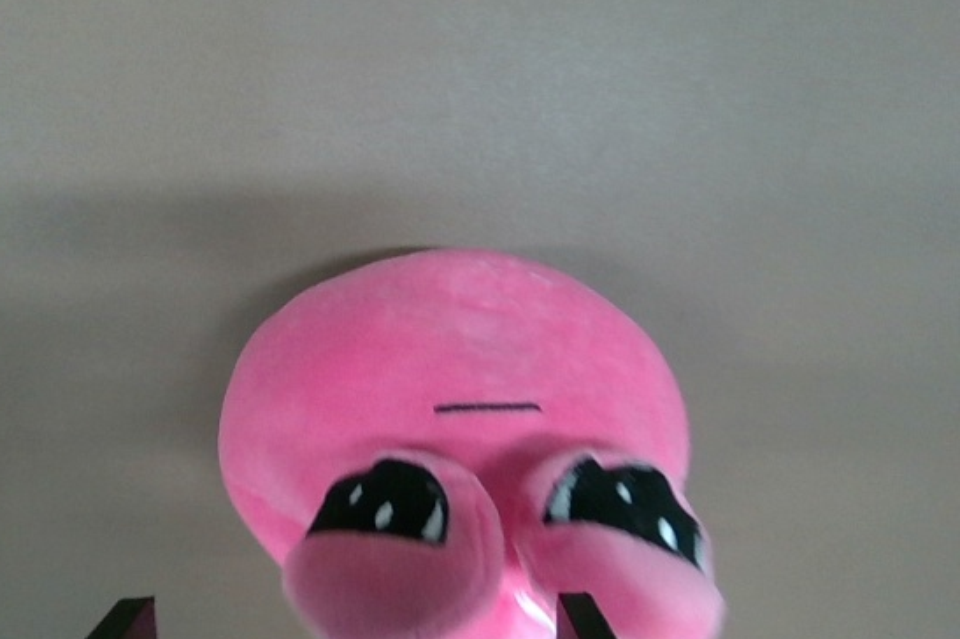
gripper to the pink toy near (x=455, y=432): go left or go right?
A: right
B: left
A

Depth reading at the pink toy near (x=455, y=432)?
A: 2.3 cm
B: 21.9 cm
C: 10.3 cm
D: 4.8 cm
B

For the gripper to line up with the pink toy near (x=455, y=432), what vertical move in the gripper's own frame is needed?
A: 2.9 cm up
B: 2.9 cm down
A

